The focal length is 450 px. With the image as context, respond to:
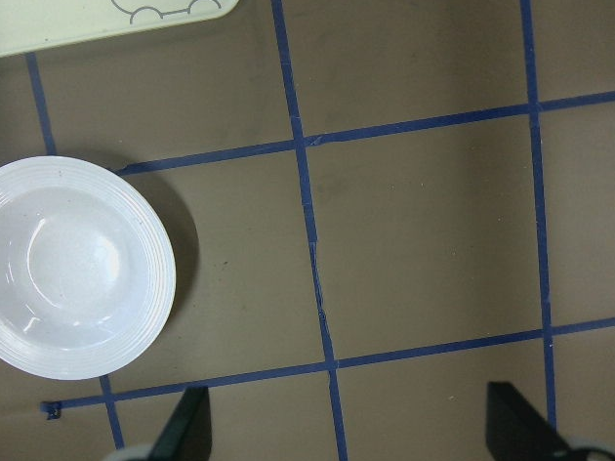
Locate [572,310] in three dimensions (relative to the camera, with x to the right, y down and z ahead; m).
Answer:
(0.289, 0.087, 0.492)

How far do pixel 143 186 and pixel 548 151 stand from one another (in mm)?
417

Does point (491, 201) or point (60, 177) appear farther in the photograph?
point (491, 201)

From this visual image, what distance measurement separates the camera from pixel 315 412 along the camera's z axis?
509mm

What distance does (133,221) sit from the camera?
44.2 cm

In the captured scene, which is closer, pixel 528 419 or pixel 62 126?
pixel 528 419

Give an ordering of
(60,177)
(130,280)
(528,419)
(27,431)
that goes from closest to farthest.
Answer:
(528,419) < (60,177) < (130,280) < (27,431)

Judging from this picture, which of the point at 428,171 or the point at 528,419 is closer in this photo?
the point at 528,419

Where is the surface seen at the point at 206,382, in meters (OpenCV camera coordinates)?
(-0.112, 0.168, 0.503)

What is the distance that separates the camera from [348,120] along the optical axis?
458 millimetres

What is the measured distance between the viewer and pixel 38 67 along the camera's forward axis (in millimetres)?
447

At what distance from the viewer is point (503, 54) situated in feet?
1.470

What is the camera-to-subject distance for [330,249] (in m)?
0.479

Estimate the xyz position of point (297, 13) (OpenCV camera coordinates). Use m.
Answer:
(-0.010, -0.211, 0.440)

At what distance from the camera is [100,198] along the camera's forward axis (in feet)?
1.440

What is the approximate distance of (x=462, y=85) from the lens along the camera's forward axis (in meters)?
0.453

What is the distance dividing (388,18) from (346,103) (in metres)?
0.090

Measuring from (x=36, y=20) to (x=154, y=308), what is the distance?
11.88 inches

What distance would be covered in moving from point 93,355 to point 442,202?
1.289 ft

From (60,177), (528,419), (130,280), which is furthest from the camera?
(130,280)

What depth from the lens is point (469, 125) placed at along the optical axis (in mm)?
459

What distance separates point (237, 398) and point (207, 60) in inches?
14.14

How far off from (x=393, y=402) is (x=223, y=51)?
1.361 ft
